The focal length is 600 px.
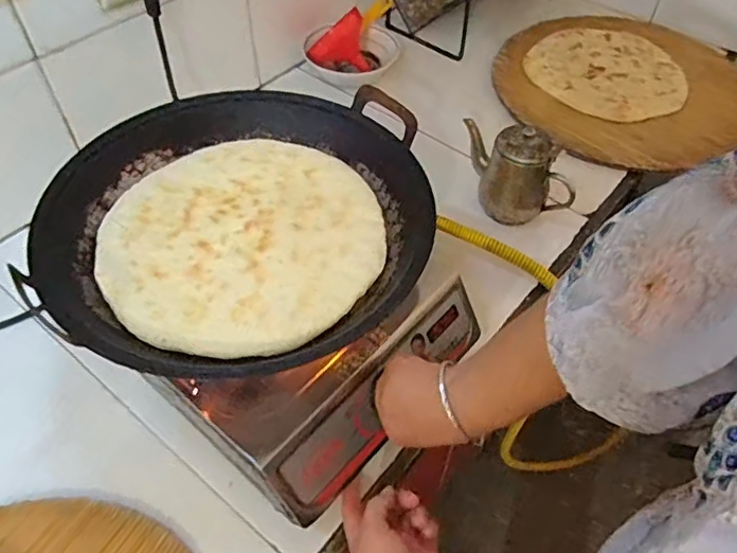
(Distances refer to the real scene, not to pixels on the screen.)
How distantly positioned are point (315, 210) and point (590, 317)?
0.359 metres

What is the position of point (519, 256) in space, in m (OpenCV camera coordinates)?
(0.193, -0.025, 0.758)

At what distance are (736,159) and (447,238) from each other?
0.505 metres

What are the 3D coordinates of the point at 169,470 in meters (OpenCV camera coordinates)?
(-0.206, 0.202, 0.625)

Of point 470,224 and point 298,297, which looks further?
point 470,224

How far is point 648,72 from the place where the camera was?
3.380 ft

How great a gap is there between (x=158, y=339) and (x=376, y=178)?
11.43 inches

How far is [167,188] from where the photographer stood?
2.119 ft

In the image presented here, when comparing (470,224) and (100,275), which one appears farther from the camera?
(470,224)

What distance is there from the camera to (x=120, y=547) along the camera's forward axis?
1.864 feet

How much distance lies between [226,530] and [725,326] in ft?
1.604

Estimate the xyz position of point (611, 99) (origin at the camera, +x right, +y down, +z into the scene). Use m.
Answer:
(0.410, -0.299, 0.995)

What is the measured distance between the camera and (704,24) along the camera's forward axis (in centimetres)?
113.5

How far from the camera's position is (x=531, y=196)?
2.618ft

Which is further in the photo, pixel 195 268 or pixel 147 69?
pixel 147 69

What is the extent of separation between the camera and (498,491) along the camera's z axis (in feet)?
4.576

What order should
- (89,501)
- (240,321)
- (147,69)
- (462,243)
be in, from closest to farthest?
(240,321) → (89,501) → (462,243) → (147,69)

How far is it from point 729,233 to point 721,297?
0.033 meters

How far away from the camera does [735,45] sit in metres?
1.113

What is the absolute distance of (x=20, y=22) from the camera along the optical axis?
0.684 m

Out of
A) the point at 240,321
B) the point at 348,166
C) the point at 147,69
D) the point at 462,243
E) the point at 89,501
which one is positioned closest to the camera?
the point at 240,321

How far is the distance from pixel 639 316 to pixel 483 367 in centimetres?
14.5

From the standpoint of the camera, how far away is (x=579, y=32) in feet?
3.693
